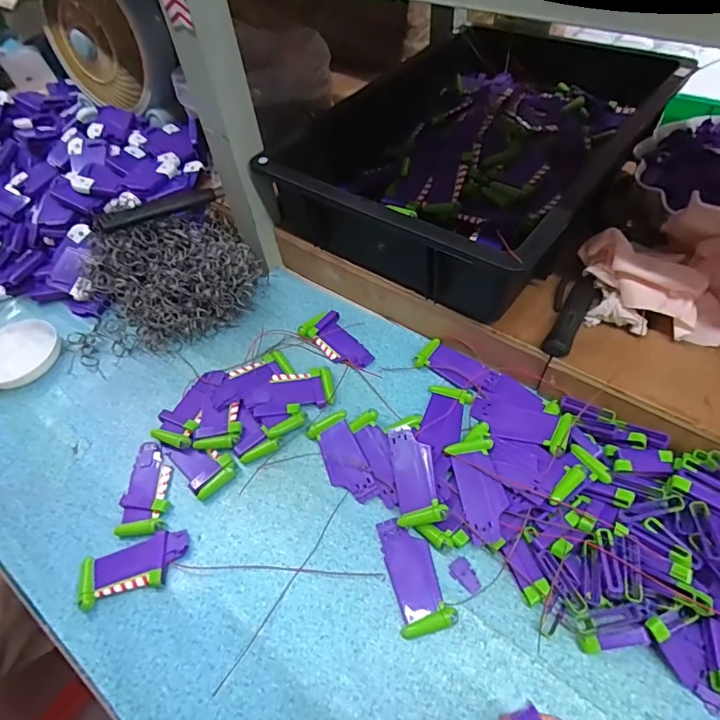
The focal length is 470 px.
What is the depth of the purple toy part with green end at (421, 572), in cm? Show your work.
Edges: (392, 519), (420, 637)
Real span ≈ 9.8 cm
Span in the image = √((420 - 392)² + (637 - 519)²) = 121 px
Depth = focal length · real span / span in the image = 470 · 9.8 / 121 = 38.1 cm
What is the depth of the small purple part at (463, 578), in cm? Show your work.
Edges: (453, 560), (478, 592)
Real span ≈ 3.2 cm
Span in the image = √((478 - 453)² + (592 - 560)²) = 41 px
Depth = focal length · real span / span in the image = 470 · 3.2 / 41 = 36.7 cm
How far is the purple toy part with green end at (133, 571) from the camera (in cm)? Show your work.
Edges: (77, 589), (188, 548)
Real span ≈ 9.9 cm
Span in the image = √((188 - 77)² + (589 - 548)²) = 118 px
Depth = focal length · real span / span in the image = 470 · 9.9 / 118 = 39.4 cm
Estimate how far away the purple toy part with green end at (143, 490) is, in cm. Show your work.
Edges: (157, 443), (122, 538)
Real span ≈ 9.5 cm
Span in the image = √((157 - 122)² + (538 - 443)²) = 101 px
Depth = focal length · real span / span in the image = 470 · 9.5 / 101 = 44.2 cm
